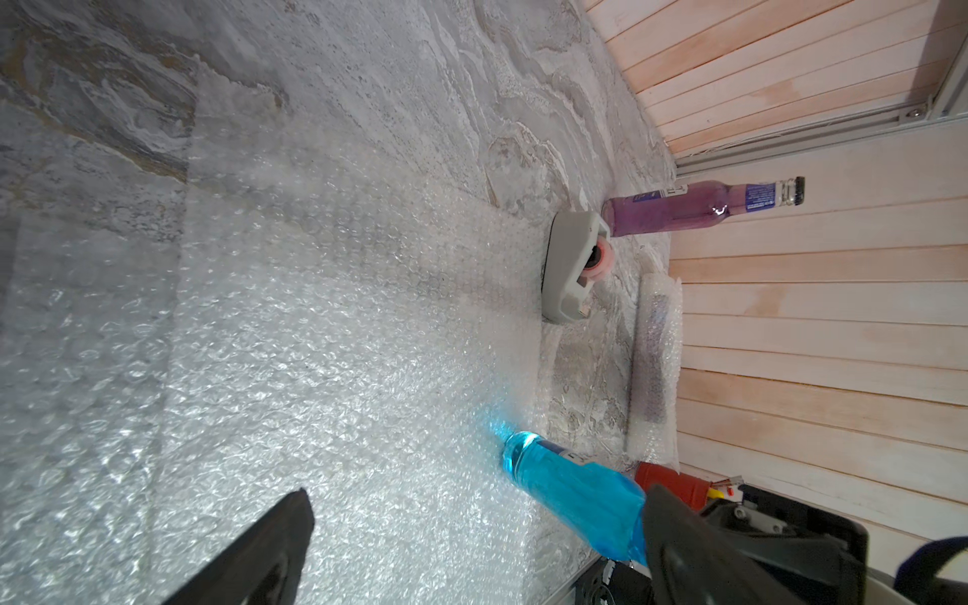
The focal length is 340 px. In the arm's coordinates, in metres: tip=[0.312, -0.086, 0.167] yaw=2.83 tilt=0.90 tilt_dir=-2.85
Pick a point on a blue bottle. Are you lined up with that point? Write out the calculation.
Blue bottle: pixel (586, 492)
Going straight down, the gripper lands at: (290, 400)
Gap right in the image ≈ 0.180 m
Gap up in the image ≈ -0.085 m
Image right, in the arm's axes = (cos(yaw), sin(yaw)) = (cos(2.83), sin(2.83)) = (-0.952, 0.307)
Image up, in the arm's axes = (-sin(yaw), cos(yaw)) = (-0.307, -0.952)
Move = gap right · image right + gap up · image up = 0.180 · (-0.952, 0.307) + (-0.085) · (-0.307, -0.952) = (-0.145, 0.136) m
Target = tip + move = (0.312, -0.086) + (-0.145, 0.136) = (0.167, 0.050) m
Distance to move = √((-0.145)² + 0.136²) = 0.199 m
Lined up (within 0.02 m)? 0.199 ≥ 0.02, so no
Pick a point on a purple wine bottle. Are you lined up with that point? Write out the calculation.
Purple wine bottle: pixel (697, 204)
Going straight down, the gripper lands at: (290, 400)
Gap right in the image ≈ 0.405 m
Gap up in the image ≈ 0.163 m
Image right, in the arm's axes = (cos(yaw), sin(yaw)) = (cos(2.83), sin(2.83)) = (-0.952, 0.307)
Image up, in the arm's axes = (-sin(yaw), cos(yaw)) = (-0.307, -0.952)
Move = gap right · image right + gap up · image up = 0.405 · (-0.952, 0.307) + 0.163 · (-0.307, -0.952) = (-0.436, -0.031) m
Target = tip + move = (0.312, -0.086) + (-0.436, -0.031) = (-0.124, -0.117) m
Distance to move = √((-0.436)² + (-0.031)²) = 0.437 m
Lined up (within 0.02 m)? 0.437 ≥ 0.02, so no
